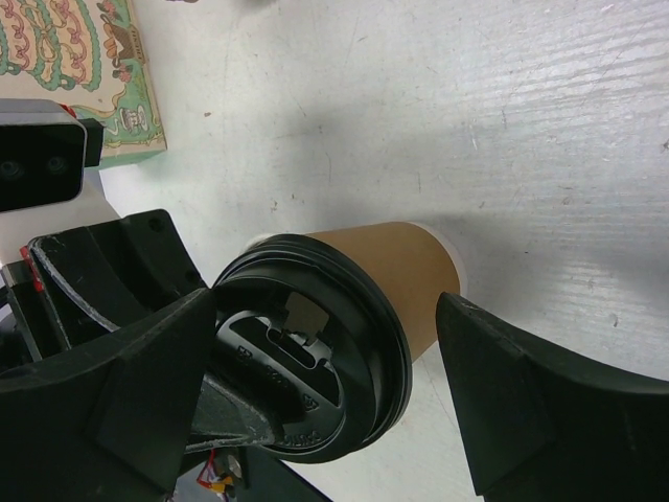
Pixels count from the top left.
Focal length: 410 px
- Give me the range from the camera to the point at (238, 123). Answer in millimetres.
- 325 mm.
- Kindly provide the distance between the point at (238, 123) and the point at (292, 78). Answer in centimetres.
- 7.7 cm.
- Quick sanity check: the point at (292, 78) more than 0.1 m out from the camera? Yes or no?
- Yes.
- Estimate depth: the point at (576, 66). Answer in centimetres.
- 15.1 cm.
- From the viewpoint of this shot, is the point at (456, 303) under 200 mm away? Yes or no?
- Yes.
